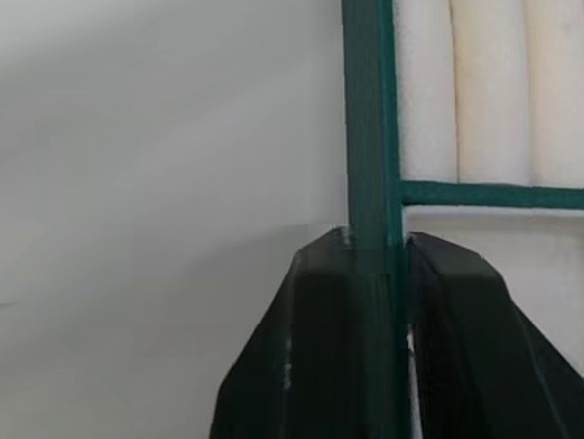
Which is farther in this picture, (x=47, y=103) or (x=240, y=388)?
(x=47, y=103)

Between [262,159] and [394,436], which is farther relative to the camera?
[262,159]

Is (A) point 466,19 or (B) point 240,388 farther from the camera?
(A) point 466,19

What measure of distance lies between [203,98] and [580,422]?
0.082 meters

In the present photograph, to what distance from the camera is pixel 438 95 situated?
0.103 meters

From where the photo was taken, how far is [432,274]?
78 millimetres

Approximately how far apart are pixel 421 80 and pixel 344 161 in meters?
0.022

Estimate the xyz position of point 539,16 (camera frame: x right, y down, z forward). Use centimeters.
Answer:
(4.6, -3.8, 11.0)

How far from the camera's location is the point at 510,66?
106 millimetres

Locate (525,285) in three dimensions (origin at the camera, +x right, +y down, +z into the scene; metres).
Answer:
(0.045, 0.013, 0.115)

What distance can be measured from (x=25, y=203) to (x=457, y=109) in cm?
7.7

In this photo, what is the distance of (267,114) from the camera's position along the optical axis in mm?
114

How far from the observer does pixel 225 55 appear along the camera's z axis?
0.377 ft

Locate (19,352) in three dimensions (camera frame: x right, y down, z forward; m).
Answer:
(-0.044, 0.022, 0.102)

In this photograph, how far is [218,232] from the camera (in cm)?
11.0

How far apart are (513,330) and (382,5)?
0.202 ft

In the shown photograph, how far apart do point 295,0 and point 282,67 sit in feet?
0.048

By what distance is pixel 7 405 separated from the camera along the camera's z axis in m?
0.100

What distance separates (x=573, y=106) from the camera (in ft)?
0.351

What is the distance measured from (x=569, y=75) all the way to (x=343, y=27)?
0.044m

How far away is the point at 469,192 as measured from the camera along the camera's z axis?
99 millimetres
